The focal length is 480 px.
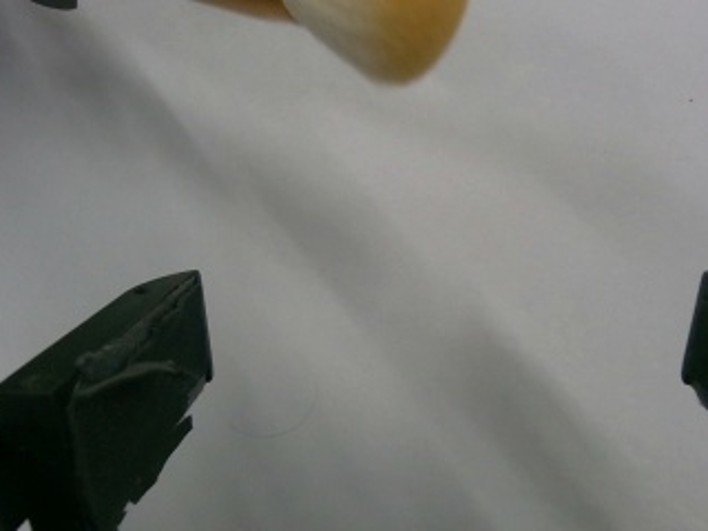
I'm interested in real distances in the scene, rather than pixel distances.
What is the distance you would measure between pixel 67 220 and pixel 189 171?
2.11 inches

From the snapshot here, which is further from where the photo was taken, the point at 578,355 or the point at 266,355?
the point at 266,355

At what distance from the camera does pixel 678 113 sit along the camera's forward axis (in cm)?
17.0

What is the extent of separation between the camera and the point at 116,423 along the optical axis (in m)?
0.066

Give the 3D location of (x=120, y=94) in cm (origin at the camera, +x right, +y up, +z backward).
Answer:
(-10.4, 7.7, -22.5)

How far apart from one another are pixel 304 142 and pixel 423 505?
0.140 metres

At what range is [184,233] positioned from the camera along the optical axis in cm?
19.4

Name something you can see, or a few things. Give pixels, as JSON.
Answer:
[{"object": "brush tuft", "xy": [386, 34]}]

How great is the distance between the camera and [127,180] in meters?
0.208

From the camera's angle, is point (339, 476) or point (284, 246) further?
point (284, 246)

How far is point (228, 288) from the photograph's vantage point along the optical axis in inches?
7.20

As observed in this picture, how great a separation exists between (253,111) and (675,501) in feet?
0.677

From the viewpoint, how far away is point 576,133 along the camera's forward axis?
176 millimetres

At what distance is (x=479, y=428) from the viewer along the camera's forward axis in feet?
0.492

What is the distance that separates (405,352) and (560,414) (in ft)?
0.174

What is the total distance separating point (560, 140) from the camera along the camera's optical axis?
0.176 metres

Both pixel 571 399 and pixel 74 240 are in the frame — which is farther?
pixel 74 240

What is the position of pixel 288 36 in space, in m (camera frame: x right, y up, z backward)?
(-0.029, 0.103, -0.219)
